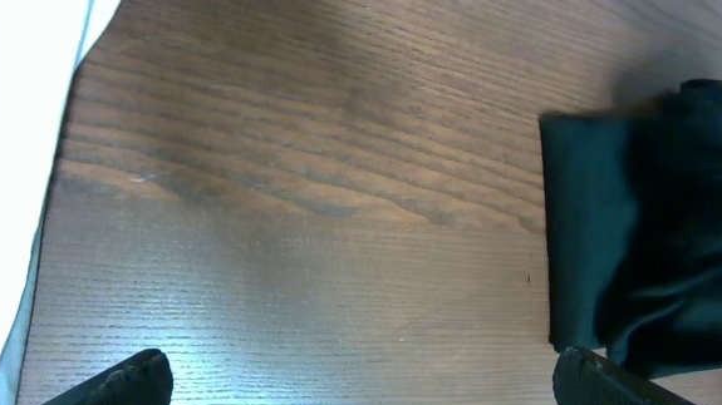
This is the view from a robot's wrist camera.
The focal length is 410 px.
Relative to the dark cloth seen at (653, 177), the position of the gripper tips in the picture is lower.
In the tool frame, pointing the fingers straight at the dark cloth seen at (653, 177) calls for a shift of 24.1cm to the right and 4.0cm down.
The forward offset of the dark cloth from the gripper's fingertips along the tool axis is 25.1cm.
